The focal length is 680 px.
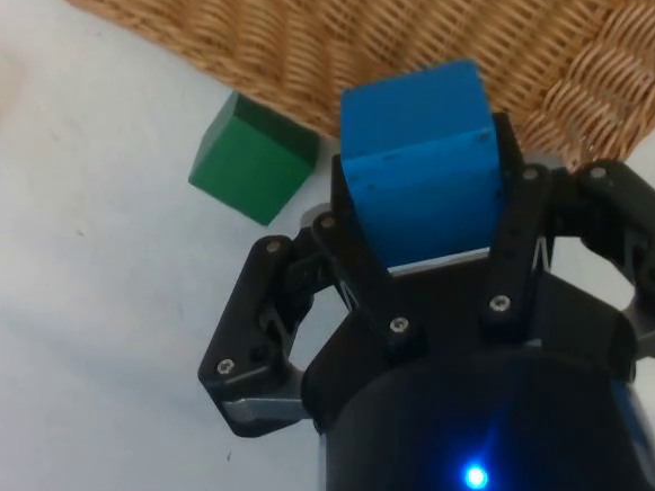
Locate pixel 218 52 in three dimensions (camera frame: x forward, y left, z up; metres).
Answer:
(0.303, 0.048, 0.084)

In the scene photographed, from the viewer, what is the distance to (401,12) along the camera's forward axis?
34.1 cm

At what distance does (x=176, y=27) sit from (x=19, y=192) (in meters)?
0.190

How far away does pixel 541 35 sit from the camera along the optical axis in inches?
13.55

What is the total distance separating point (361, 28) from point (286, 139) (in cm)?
6.6

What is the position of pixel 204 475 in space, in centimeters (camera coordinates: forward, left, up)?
(60.8, 10.9, -20.4)

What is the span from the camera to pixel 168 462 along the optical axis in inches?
23.55

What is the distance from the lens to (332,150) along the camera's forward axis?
398 millimetres

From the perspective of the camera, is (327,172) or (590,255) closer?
(327,172)

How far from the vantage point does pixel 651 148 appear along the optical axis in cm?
39.3

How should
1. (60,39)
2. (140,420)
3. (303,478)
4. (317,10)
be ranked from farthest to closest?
1. (303,478)
2. (140,420)
3. (60,39)
4. (317,10)

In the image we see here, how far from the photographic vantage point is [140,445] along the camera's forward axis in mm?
585

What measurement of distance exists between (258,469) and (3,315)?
0.809ft

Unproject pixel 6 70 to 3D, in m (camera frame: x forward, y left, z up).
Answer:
(0.381, 0.174, 0.095)

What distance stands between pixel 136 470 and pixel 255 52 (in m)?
0.431

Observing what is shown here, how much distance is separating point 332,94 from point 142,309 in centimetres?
23.6

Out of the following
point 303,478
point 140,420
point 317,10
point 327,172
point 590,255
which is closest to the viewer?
point 317,10

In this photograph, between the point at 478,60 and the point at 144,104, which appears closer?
the point at 478,60

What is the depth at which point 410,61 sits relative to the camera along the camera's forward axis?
0.356 m

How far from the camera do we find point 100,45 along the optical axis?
37.1cm

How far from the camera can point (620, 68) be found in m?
0.331

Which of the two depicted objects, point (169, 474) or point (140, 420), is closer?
point (140, 420)

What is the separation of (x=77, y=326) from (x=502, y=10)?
1.164ft
